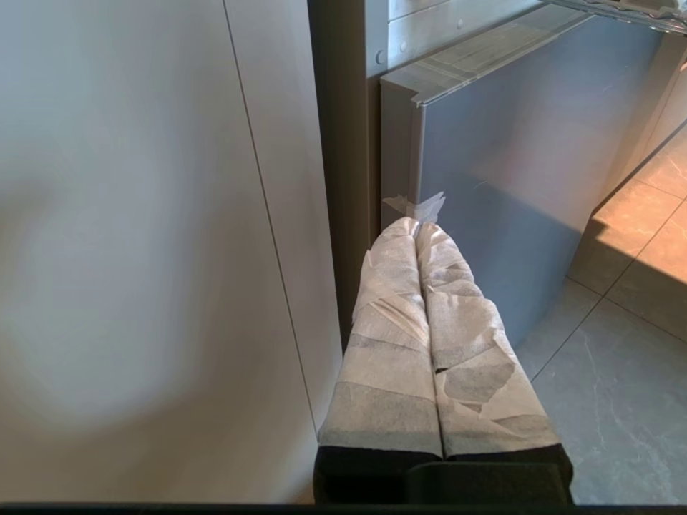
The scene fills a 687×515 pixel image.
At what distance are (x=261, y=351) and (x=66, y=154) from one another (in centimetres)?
28.5

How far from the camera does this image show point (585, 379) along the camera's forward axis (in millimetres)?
1019

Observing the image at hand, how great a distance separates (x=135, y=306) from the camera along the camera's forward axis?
13.57 inches

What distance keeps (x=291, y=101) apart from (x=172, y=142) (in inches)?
3.94

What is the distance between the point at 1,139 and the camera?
23.8cm

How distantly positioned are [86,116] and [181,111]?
0.055 metres

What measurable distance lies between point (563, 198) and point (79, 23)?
687mm

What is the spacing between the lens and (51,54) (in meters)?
0.234

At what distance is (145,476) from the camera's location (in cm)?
45.3

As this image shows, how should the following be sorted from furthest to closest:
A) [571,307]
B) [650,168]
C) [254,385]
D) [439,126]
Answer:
[650,168]
[571,307]
[254,385]
[439,126]

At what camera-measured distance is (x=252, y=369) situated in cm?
49.7

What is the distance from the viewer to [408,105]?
1.182 ft

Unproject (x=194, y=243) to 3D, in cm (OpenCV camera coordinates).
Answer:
(-11.0, -1.0, 35.5)

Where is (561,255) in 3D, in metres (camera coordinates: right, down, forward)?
(0.444, -0.004, 0.924)

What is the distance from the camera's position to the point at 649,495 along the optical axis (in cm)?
84.6

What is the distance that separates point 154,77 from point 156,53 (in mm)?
13

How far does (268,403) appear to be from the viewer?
1.828 ft

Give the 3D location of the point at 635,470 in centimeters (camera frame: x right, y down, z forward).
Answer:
(57.6, 42.1, 87.7)

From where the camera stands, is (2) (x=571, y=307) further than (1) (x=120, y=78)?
Yes

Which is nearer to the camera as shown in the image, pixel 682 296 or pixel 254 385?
pixel 254 385

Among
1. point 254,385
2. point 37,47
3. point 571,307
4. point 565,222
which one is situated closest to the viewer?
point 37,47

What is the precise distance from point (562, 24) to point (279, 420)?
555 mm

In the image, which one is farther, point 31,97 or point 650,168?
point 650,168
